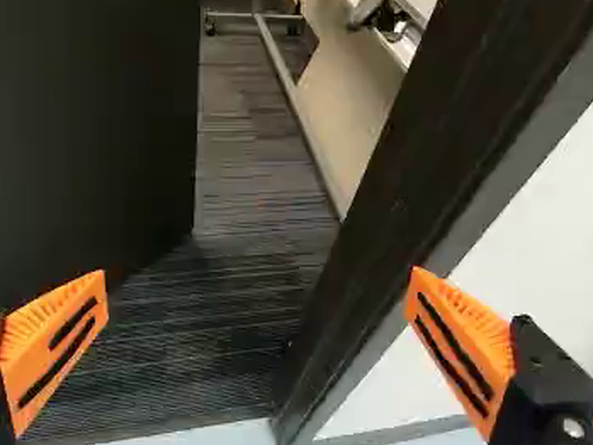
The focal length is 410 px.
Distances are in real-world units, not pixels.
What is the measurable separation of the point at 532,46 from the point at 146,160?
798mm

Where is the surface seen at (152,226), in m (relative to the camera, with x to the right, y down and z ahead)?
(-0.392, 0.011, 1.061)

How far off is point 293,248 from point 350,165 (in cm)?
35.1

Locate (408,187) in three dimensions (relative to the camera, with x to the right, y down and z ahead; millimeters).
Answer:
(97, -32, 374)

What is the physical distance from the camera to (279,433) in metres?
0.879

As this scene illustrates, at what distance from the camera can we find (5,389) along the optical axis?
11.3 centimetres

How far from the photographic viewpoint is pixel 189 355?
1.012 metres

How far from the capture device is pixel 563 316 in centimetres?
64.6

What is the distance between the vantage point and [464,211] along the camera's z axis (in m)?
0.326

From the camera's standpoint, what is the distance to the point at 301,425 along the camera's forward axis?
0.754 m

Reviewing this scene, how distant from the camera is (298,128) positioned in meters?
1.699

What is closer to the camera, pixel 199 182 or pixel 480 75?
pixel 480 75

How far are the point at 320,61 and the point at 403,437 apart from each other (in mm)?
1302

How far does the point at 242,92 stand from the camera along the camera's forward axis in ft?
5.893

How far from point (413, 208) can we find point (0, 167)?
635 millimetres

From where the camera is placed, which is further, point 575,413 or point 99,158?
point 99,158

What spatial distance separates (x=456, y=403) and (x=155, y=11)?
94.7cm

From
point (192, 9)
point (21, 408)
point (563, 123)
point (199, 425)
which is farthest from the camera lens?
point (199, 425)

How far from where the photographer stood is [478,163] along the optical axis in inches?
11.83

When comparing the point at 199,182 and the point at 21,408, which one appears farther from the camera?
the point at 199,182

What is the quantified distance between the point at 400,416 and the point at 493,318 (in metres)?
0.798

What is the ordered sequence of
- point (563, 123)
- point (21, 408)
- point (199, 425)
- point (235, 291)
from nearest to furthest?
point (21, 408)
point (563, 123)
point (199, 425)
point (235, 291)

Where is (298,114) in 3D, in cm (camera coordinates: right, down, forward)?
(0.2, -45.4, 168.1)
